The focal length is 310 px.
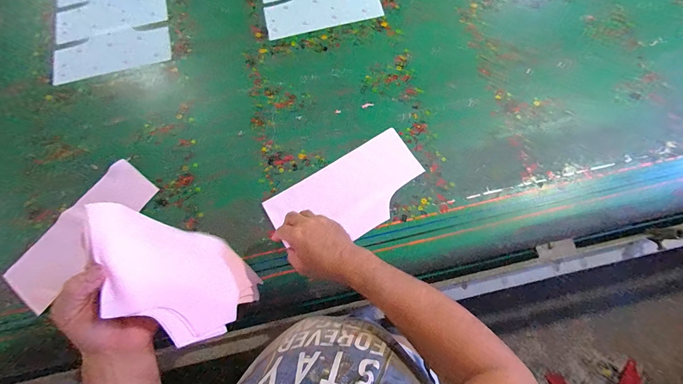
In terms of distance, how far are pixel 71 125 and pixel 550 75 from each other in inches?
43.18

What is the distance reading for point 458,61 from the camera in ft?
2.358

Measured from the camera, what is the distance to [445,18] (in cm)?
75.3

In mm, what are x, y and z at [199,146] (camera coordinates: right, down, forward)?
(-316, -103, 693)

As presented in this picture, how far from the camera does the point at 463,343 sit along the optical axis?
0.367 meters

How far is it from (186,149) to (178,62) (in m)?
0.229

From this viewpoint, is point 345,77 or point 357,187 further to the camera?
point 345,77

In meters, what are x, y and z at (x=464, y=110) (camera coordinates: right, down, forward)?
(0.270, -0.178, 0.683)

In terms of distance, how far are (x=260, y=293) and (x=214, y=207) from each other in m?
0.203

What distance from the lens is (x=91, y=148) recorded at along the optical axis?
0.705 m

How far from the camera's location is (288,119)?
0.693 metres

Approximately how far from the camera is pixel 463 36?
0.738m

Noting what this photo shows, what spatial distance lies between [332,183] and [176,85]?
0.442 metres

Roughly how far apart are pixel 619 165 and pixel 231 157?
81.9 centimetres

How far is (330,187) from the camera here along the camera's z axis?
0.651 metres

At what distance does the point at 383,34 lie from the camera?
74.6cm

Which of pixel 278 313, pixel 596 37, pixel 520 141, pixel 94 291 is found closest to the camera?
pixel 94 291

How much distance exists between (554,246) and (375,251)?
1.157 feet

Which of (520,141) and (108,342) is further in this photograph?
(520,141)

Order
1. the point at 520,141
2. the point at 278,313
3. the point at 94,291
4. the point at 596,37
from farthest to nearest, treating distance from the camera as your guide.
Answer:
the point at 596,37 > the point at 520,141 > the point at 278,313 > the point at 94,291

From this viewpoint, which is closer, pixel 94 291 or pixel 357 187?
pixel 94 291

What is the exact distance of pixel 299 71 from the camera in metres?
0.726

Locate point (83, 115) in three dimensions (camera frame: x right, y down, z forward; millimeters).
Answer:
(-596, -176, 717)
